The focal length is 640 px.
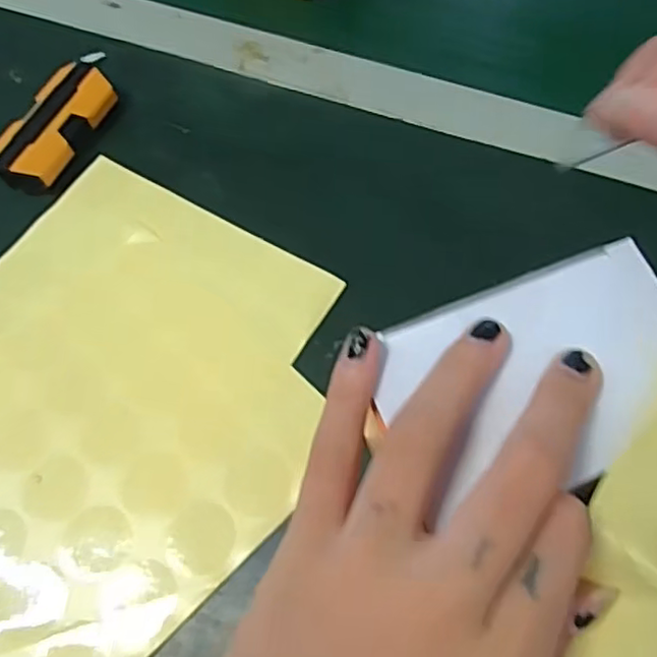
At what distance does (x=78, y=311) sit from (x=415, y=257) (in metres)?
0.173

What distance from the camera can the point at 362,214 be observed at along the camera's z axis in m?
0.343

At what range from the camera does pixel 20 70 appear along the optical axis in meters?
0.414

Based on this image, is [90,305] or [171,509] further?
[90,305]

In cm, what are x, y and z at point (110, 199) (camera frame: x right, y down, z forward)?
(-11.7, -7.2, 36.4)

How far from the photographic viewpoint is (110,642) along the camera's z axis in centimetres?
26.8

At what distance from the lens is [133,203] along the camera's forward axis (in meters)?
0.359

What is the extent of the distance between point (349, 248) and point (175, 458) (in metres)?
0.133

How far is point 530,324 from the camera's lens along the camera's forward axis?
0.185 metres

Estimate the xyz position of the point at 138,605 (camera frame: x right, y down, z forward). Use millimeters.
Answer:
(-75, 113, 274)

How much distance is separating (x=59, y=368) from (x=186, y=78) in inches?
7.47

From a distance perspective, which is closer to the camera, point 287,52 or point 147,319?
point 147,319

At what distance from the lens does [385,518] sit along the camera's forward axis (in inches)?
5.86

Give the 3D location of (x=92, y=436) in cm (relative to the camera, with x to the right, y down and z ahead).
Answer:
(-10.6, 4.9, 30.9)

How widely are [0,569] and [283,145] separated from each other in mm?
247

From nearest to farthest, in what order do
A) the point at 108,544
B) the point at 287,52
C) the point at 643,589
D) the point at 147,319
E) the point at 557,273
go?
the point at 643,589 → the point at 557,273 → the point at 108,544 → the point at 147,319 → the point at 287,52

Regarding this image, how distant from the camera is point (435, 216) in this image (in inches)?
13.28

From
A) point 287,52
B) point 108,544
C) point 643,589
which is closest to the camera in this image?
point 643,589

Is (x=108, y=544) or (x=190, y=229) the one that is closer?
(x=108, y=544)

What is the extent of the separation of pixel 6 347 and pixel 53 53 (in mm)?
199

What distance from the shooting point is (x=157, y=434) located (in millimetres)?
305

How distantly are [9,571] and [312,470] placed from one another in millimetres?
184

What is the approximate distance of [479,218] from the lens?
13.08 inches
